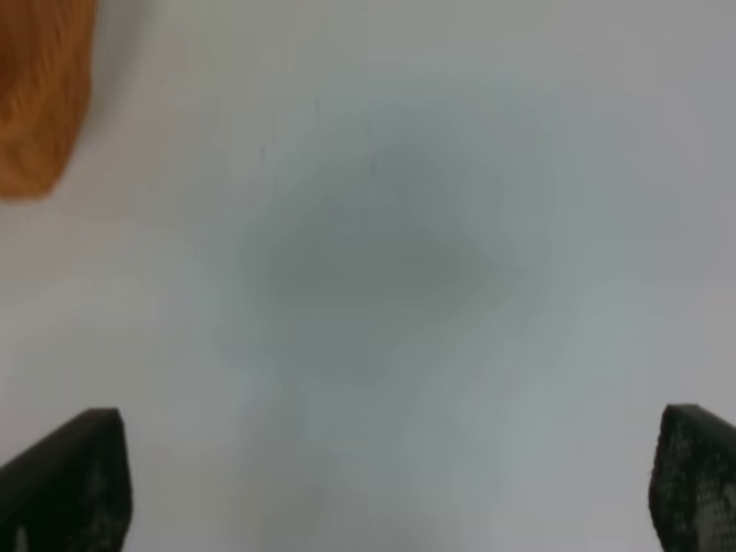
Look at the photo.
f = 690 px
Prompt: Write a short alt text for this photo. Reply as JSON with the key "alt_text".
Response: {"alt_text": "Blurry wrist-camera view of a pale, mostly bare surface, with dark gripper fingers at the lower corners and part of a brown object at the top left."}

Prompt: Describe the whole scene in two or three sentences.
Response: A camera looks at a smooth, pale grey surface that is mostly empty, with a soft darker patch near the middle. Two dark, textured gripper fingers poke in at the bottom left and bottom right corners. Part of an orange-brown object with a raised edge is visible in the top left corner.

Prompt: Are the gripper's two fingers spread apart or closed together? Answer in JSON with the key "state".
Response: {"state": "spread apart"}

Prompt: What's the distance to the spot at (202,376) from the camera position? A rough figure will do. Don't use digits.
Response: Three hundred eighty-six millimetres.

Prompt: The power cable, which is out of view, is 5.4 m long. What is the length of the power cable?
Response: The power cable is 5.4 m long.

Prompt: Depth reading at the spot at (562,181)? A rough figure will do. Don't use digits.
Response: Four hundred forty-five millimetres.

